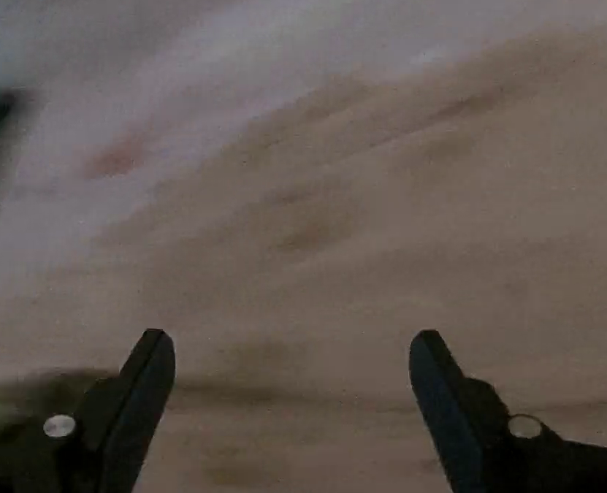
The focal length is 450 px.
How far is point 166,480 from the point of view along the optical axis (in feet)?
0.83

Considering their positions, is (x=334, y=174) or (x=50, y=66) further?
(x=50, y=66)

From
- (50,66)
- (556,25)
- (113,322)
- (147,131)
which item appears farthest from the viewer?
(50,66)

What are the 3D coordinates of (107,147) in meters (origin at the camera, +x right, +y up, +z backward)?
(-0.153, 0.076, -0.320)

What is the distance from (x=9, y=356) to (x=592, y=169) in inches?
15.00

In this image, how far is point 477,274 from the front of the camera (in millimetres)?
183

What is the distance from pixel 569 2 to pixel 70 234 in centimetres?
34.8

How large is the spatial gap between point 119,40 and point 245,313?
364 millimetres

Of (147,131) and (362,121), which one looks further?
(147,131)

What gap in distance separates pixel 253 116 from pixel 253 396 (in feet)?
0.51

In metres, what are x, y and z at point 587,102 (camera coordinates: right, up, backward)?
(0.137, 0.067, -0.175)

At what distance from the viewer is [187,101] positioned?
0.29 metres

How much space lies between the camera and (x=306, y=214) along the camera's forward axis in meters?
0.22

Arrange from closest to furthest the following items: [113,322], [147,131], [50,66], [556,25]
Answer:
1. [556,25]
2. [113,322]
3. [147,131]
4. [50,66]

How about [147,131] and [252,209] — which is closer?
[252,209]

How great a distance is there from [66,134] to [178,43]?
14.3cm

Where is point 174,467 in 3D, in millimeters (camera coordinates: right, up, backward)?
(-80, -141, -253)

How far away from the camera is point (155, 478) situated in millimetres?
258

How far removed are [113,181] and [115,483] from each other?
0.852 feet

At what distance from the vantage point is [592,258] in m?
0.16

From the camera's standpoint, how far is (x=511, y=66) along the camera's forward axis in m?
0.19

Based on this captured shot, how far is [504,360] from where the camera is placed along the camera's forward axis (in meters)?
0.17

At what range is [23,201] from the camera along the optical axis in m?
0.36
